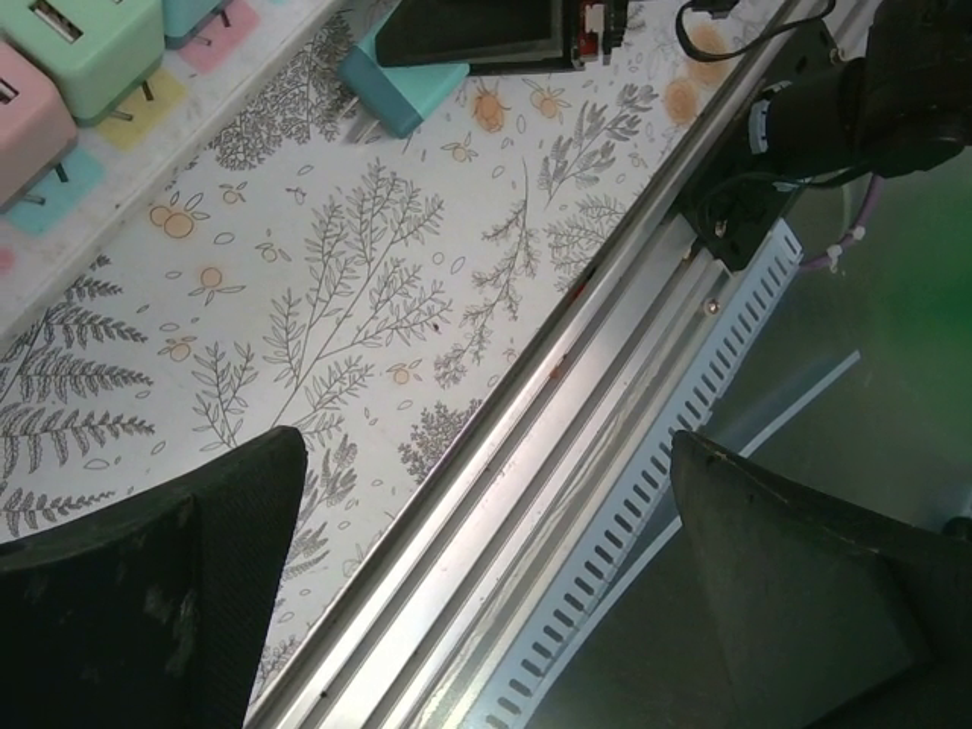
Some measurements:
Operator: If you stood beside the camera facing the same way as the lens, which side is the pink plug located at x=38, y=132 on, right or left?
Robot: left
Operator: Which side of the blue USB block located at x=400, y=97, left or right from the camera's view, can a gripper come in from sideways with no risk of bumping the pink plug located at x=38, y=132?
Robot: right
